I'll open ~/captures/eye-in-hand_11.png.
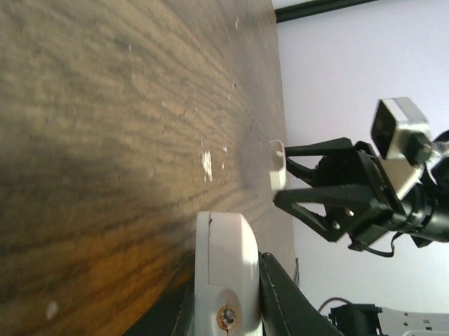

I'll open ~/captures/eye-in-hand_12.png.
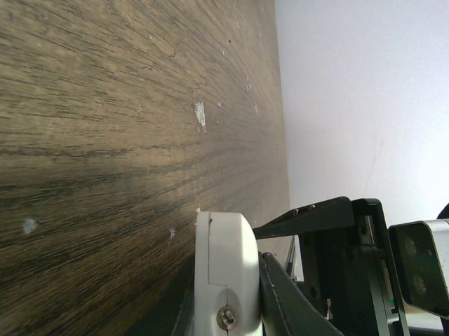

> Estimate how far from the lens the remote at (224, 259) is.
approximately 7.3 cm
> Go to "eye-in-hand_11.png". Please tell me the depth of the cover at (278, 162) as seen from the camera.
approximately 24.0 cm
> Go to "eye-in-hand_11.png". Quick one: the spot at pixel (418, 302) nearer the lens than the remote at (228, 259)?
no
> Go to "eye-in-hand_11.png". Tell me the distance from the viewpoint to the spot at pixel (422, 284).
approximately 70.4 cm
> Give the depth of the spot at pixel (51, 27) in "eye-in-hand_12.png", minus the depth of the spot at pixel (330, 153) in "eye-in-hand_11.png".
-20.7 cm
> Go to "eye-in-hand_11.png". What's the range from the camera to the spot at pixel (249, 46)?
approximately 35.2 cm
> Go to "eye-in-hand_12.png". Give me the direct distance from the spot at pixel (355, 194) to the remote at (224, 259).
approximately 76.2 cm
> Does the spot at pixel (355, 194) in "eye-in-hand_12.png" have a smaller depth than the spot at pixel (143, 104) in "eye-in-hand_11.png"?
no
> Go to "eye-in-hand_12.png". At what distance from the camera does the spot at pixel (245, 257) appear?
approximately 7.5 cm
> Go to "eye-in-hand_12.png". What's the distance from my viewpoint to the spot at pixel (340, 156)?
approximately 75.2 cm
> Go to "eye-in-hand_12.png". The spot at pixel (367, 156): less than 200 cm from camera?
yes
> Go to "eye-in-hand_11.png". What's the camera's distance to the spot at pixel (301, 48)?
approximately 80.1 cm
